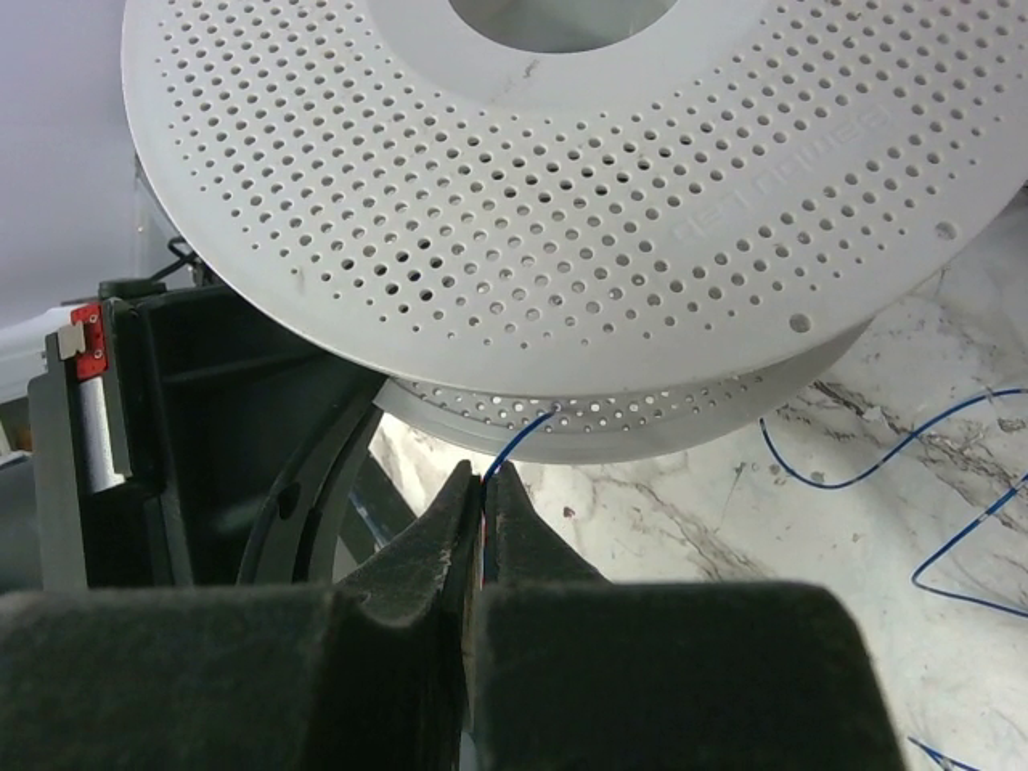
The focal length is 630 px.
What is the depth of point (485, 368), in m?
0.10
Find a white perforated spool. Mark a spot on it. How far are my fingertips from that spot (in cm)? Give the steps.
Where the fingertips would meet: at (494, 472), depth ≈ 14.9 cm
White perforated spool: at (669, 209), depth ≈ 10.7 cm
Ahead = object depth − fingertip depth = 10.7 − 14.9 = -4.2 cm
Right of the fingertips ≈ 3.1 cm
Down from the fingertips ≈ -5.0 cm
Straight-line distance = √(ahead² + right² + down²) = √((-4.2)² + 3.1² + (-5.0)²) = 7.2 cm
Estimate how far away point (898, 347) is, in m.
0.24
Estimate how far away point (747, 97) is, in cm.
11.0
